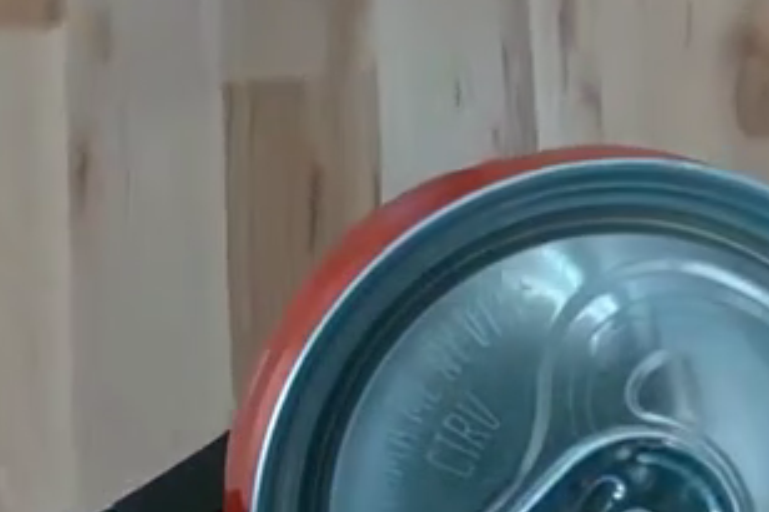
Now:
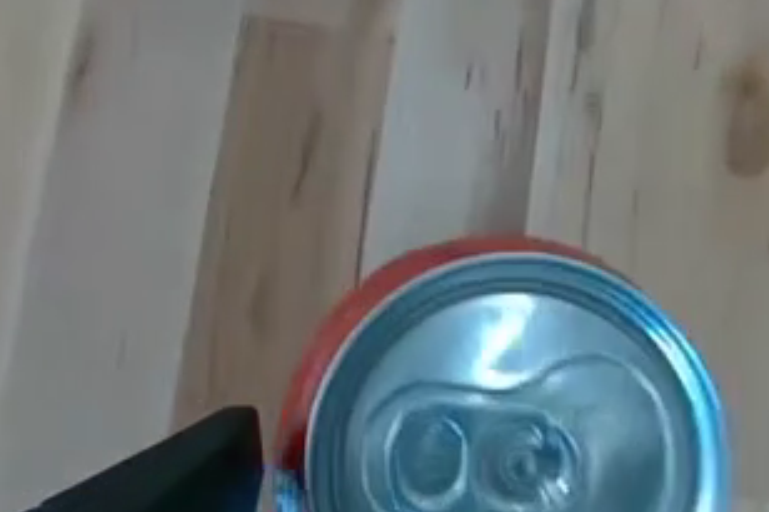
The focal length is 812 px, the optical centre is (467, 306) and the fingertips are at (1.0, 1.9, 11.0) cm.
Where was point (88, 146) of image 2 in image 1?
[104, 248]
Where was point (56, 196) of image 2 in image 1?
[83, 303]
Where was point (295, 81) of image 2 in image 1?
[287, 139]
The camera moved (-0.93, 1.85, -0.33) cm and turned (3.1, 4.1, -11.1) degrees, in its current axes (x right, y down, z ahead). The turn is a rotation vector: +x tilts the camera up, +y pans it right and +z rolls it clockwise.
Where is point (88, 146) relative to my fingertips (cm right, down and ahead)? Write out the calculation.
In image 1: (104, 248)
Lens distortion: small
Without the rotation = (104, 248) rotated by (-3.1, -4.1, 11.1) degrees = (49, 214)
Shift in y = 214 - 146 = 68 px
Pixels from centre = 214 - 306 = -92 px
Depth = (focal length × move down - pixels from centre × move ahead) / shift = (812 × 1.85 - (-92) × (-0.33)) / 68 = (1502.2 - 30.36) / 68 = 1471.84 / 68 = 21.6 cm
Right of the camera = (x - centre x) × depth / focal length = (88 - 467) × 21.6 / 812 = -10.1 cm
Down from the camera = (y - centre y) × depth / focal length = (146 - 306) × 21.6 / 812 = -4.3 cm
From the fingertips = (right, down, depth) - fingertips = (-10.1, -4.3, 21.6) - (1.0, 1.9, 11.0) = (-11.1, -6.2, 10.6) cm
Between the fingers? no
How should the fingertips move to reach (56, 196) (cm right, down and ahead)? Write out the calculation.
In image 1: (83, 303)
Lens distortion: small
Without the rotation = (83, 303) rotated by (-3.1, -4.1, 11.1) degrees = (14, 265)
Shift in y = 265 - 196 = 69 px
Pixels from centre = 265 - 306 = -41 px
Depth = (focal length × move down - pixels from centre × move ahead) / shift = (812 × 1.85 - (-41) × (-0.33)) / 69 = (1502.2 - 13.53) / 69 = 1488.67 / 69 = 21.6 cm
Right of the camera ≈ -11.1 cm
Down from the camera ≈ -3.0 cm
From the fingertips = (right, down, depth) - fingertips = (-11.1, -3.0, 21.6) - (1.0, 1.9, 11.0) = (-12.1, -4.9, 10.6) cm
Between the fingers? no
